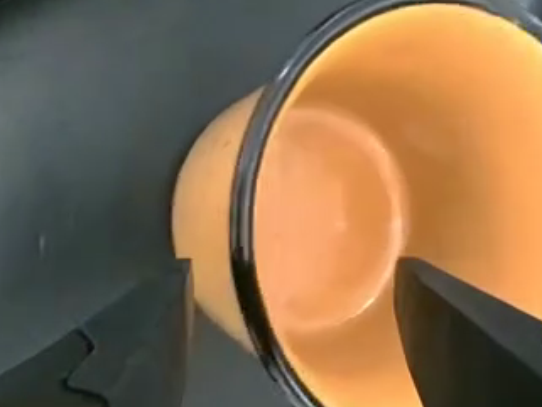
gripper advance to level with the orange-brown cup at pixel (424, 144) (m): 0.088
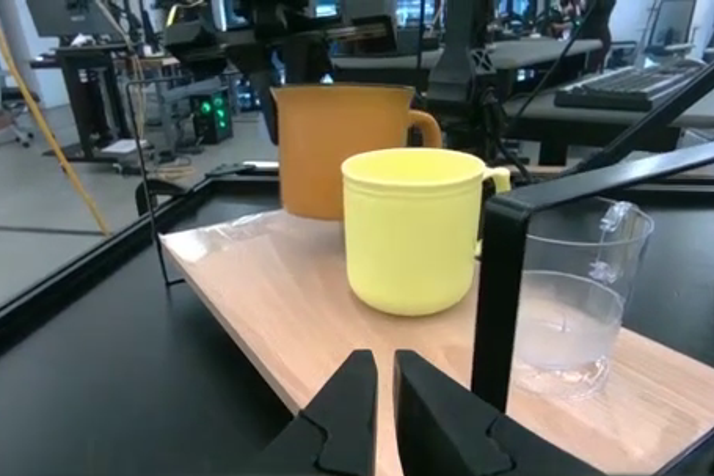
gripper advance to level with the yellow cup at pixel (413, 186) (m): 0.184
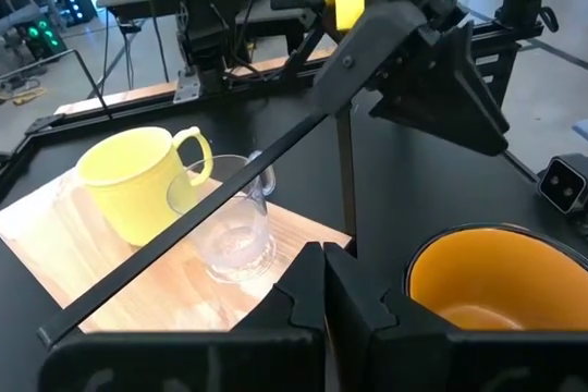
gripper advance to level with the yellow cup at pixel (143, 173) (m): 0.184
